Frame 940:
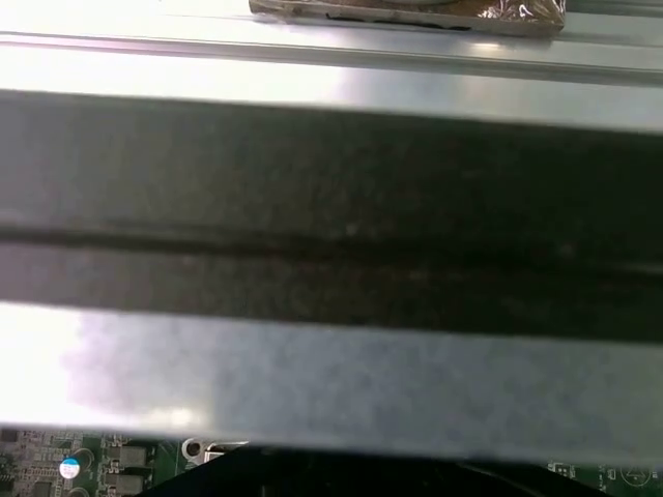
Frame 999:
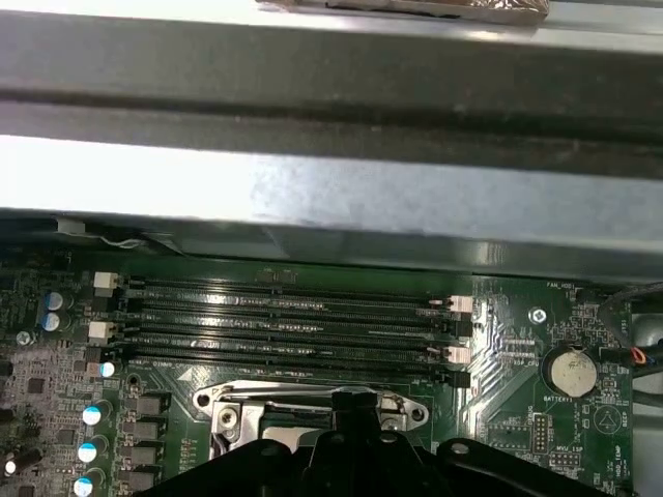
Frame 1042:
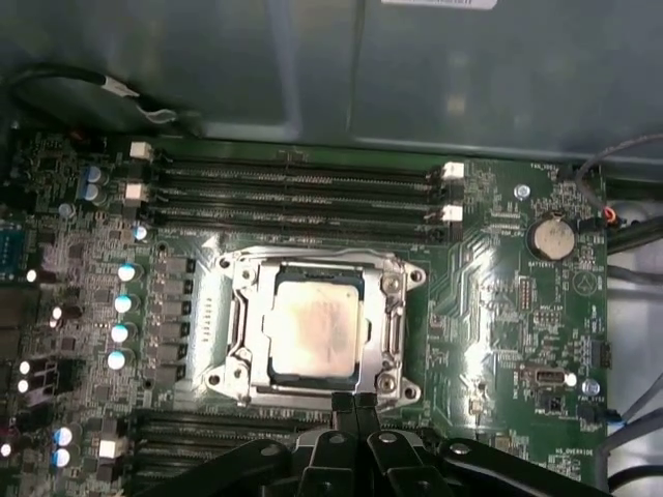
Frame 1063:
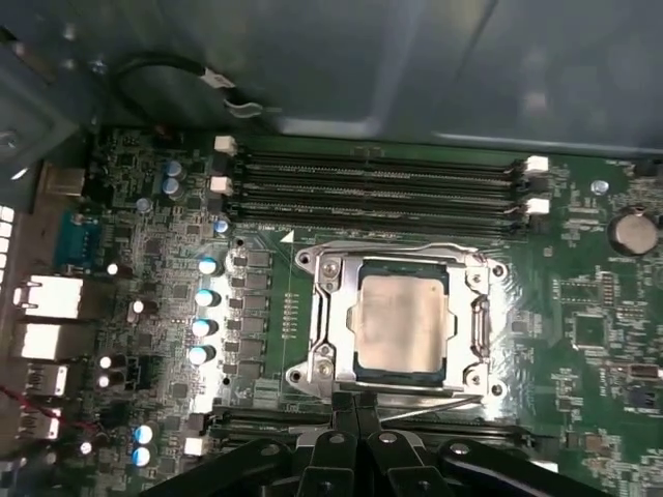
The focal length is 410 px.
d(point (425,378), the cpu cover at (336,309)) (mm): 51
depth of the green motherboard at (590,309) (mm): 197
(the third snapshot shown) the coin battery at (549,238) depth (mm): 199
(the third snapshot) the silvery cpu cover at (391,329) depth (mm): 193
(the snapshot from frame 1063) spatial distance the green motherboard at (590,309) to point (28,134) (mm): 249
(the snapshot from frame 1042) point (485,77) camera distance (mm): 141
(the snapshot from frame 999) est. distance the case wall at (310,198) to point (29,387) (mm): 202
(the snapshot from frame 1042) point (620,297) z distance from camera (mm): 217
